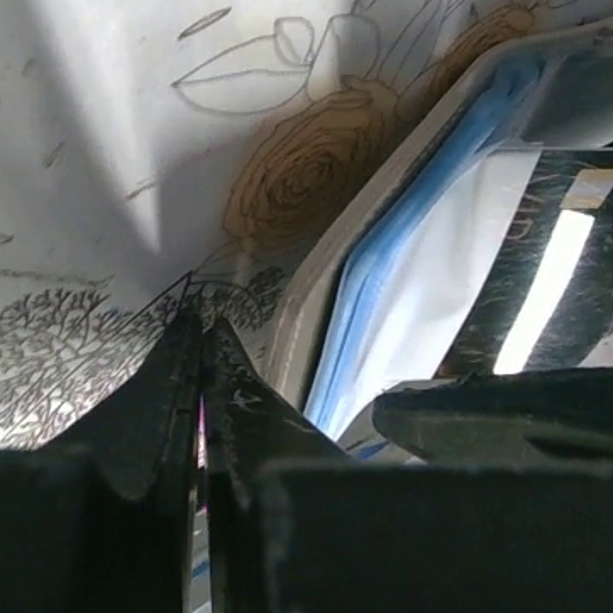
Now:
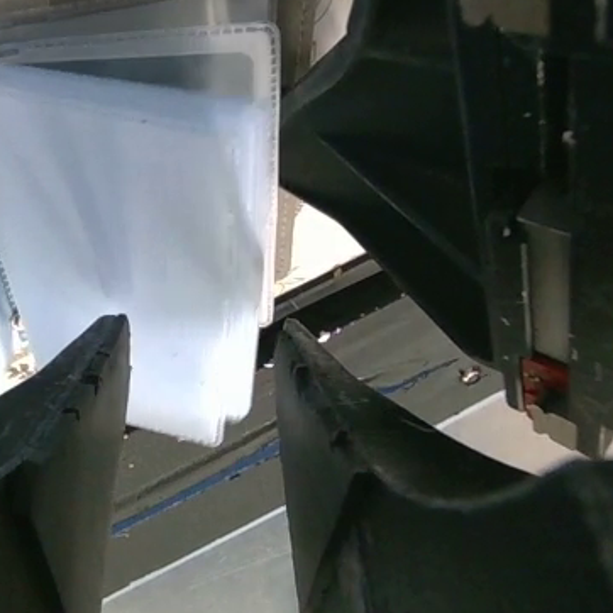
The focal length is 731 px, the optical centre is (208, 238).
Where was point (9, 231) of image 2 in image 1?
hidden
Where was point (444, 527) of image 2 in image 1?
on the gripper
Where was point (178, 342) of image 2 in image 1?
hidden
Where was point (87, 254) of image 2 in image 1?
hidden
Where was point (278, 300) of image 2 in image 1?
hidden
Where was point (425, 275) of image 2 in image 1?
moved
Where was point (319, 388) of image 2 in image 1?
on the gripper
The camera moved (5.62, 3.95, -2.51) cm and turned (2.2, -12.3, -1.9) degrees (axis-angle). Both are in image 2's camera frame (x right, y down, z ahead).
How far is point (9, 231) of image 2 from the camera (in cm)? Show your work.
Match in image 1: hidden, so can't triangulate
Depth by eye: about 16.1 cm
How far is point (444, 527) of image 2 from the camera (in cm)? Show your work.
Match in image 1: it moves with the camera, so can't triangulate
Depth by eye: about 4.4 cm
